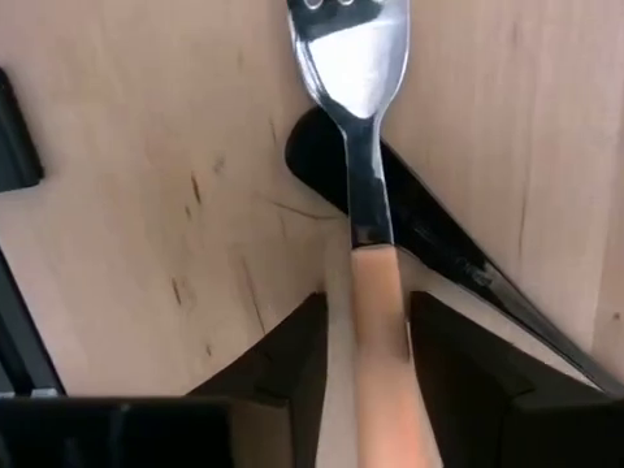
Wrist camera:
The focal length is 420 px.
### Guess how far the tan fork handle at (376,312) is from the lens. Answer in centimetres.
around 8.9 centimetres

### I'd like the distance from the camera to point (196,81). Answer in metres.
around 0.081 metres

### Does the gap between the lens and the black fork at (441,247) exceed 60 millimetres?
yep

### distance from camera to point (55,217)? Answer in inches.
around 3.8 inches

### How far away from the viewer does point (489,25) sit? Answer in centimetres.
around 7.4 centimetres

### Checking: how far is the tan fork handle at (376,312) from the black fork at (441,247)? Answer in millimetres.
around 20 millimetres

